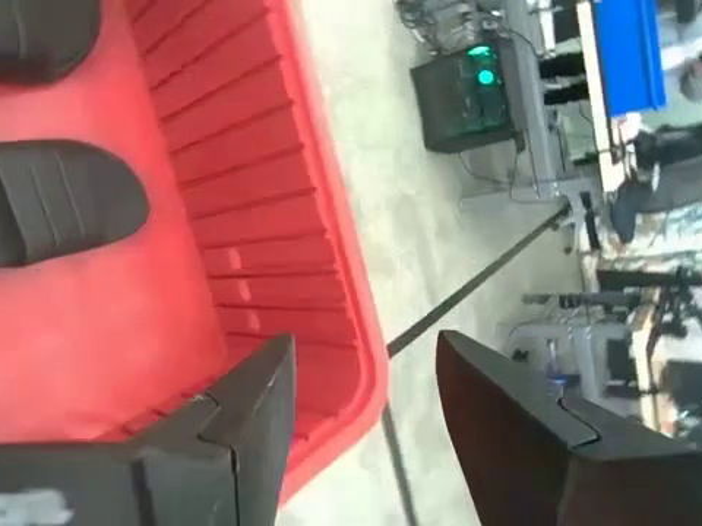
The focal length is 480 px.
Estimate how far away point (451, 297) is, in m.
2.682
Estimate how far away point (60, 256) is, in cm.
37.6
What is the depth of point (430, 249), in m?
2.633
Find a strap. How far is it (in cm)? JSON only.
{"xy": [31, 167], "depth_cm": 34.8}
